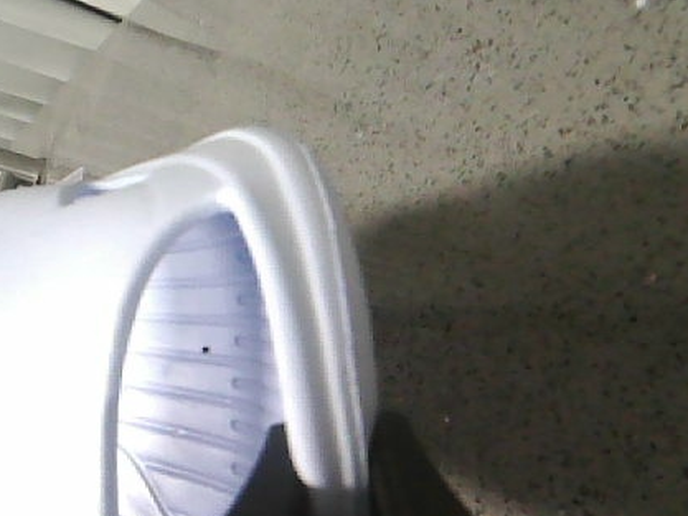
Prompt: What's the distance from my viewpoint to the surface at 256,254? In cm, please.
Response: The surface at 256,254 sits about 11.0cm away.

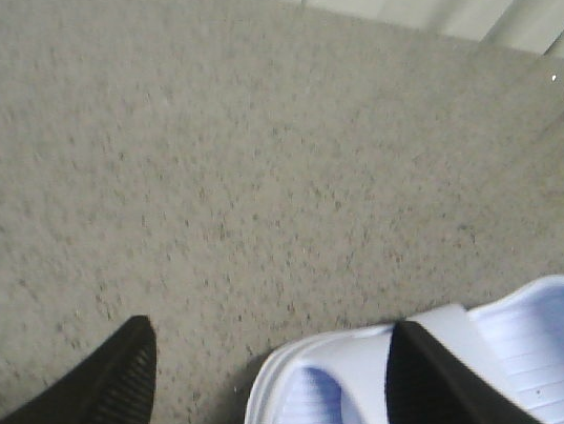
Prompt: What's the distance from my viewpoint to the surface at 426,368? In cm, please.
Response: The surface at 426,368 sits about 9.2cm away.

